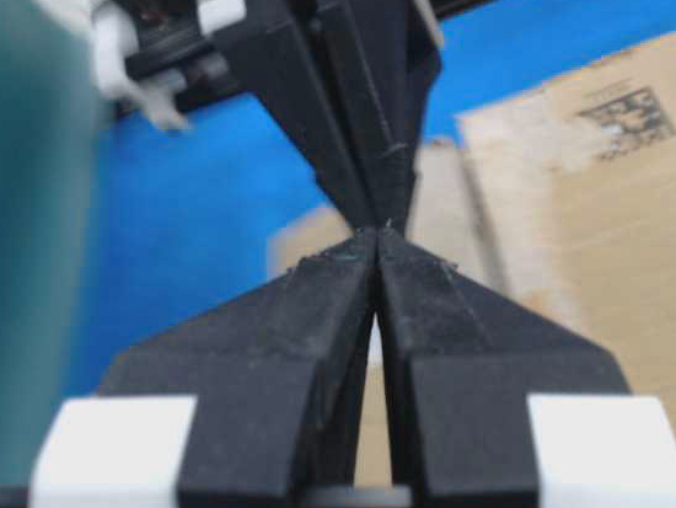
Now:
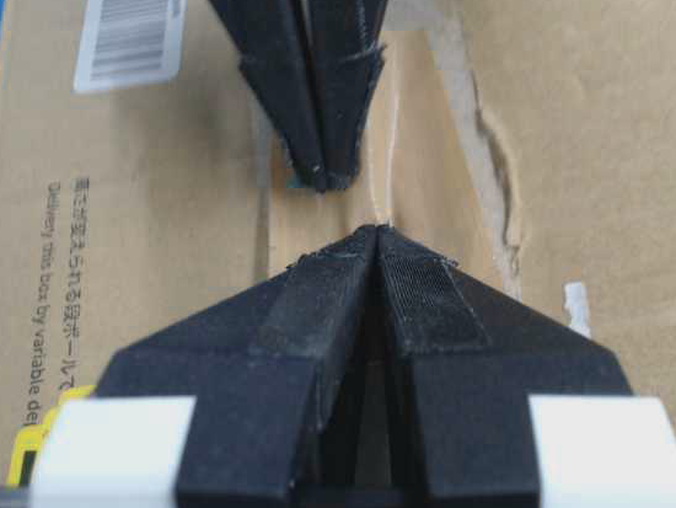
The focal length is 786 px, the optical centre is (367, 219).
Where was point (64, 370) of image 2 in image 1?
out of view
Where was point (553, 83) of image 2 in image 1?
[645, 330]
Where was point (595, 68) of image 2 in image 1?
[671, 315]
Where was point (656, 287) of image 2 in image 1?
out of view
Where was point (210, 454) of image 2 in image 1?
on the gripper
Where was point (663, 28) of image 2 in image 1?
out of view
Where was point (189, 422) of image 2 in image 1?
on the gripper
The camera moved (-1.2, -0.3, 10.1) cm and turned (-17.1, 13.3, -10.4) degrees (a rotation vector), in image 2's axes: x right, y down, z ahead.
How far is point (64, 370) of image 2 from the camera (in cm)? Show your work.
Match in image 1: out of view, so can't triangulate
Estimated depth ≈ 17.0 cm
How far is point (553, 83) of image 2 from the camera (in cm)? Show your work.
Match in image 1: (645, 330)
Lens distortion: small
With the camera's turn undone = (645, 330) rotated by (17.1, -13.3, 10.4) degrees = (449, 124)
Shift in x = 449 - 553 = -104 px
Pixels from centre = 449 - 367 = 82 px
Depth = (focal length * move right - pixels from centre * move ahead) / shift = (786 * (-1.2) - 82 * 10.1) / (-104) = (-943.2 - 828.2) / (-104) = -1771.4 / (-104) = 17.0 cm
